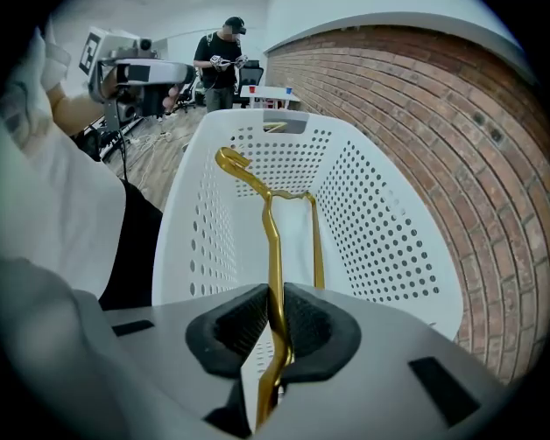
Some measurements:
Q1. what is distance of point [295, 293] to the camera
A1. roughly 87 mm

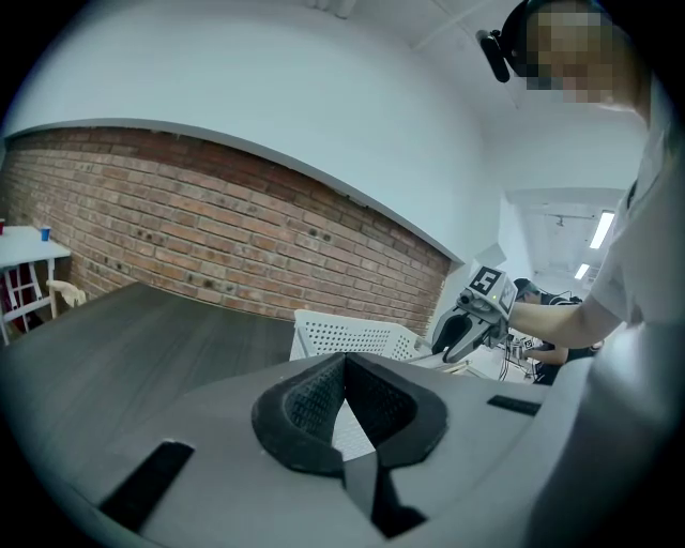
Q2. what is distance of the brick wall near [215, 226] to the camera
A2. roughly 555 mm

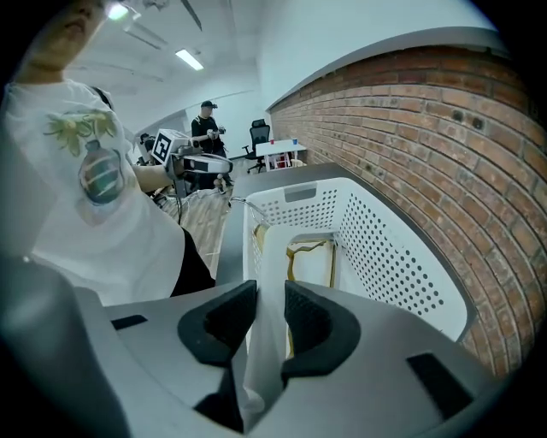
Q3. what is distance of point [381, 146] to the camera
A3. roughly 479 mm

